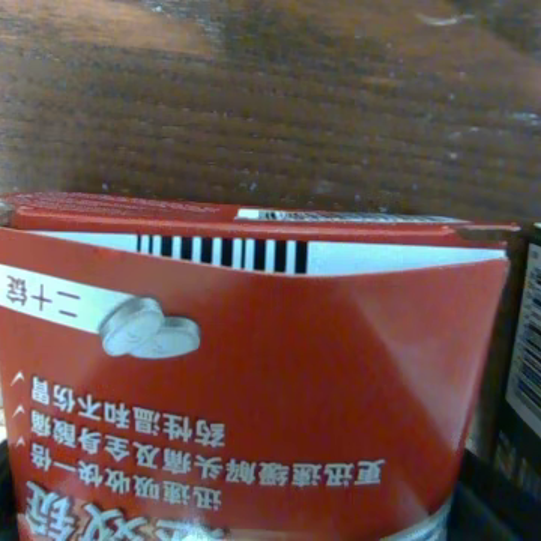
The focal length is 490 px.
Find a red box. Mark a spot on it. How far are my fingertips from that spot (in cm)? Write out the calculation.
Where the fingertips would meet: pixel (208, 444), depth ≈ 9.5 cm
Red box: pixel (242, 346), depth ≈ 5.8 cm
Ahead = object depth − fingertip depth = 5.8 − 9.5 = -3.7 cm
Right of the fingertips ≈ 0.4 cm
Down from the fingertips ≈ -2.5 cm
Distance = √(ahead² + right² + down²) = √((-3.7)² + 0.4² + (-2.5)²) = 4.5 cm
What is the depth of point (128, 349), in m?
0.060
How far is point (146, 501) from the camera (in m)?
0.065
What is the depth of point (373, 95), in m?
0.082
